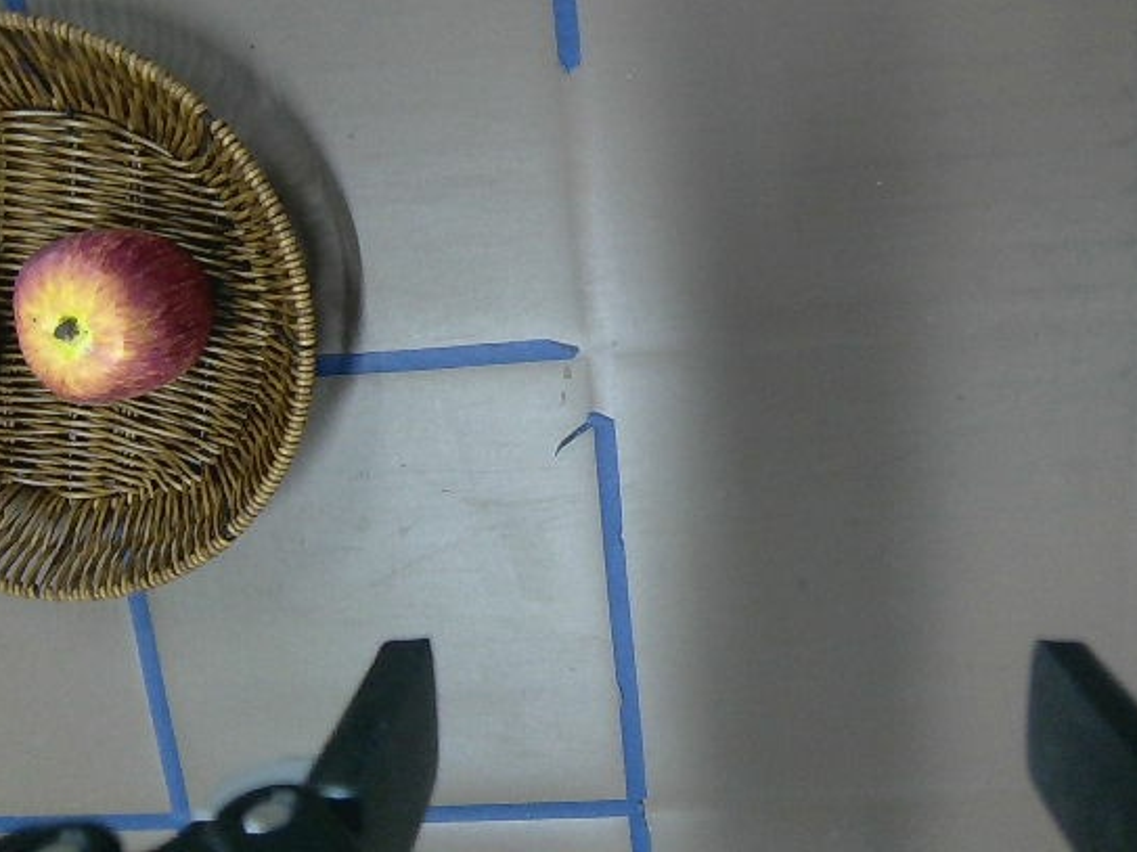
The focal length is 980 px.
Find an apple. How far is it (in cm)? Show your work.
Pixel: (112, 306)
Endpoints: (97, 231), (131, 397)
Apparent size = √((131 - 97)² + (397 - 231)²) = 169 px
Actual size ≈ 6.6 cm
Depth = focal length · actual size / apparent size = 980 · 6.6 / 169 = 38.3 cm
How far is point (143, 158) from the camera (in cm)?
42.4
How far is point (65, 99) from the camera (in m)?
0.417
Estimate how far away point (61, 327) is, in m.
0.372
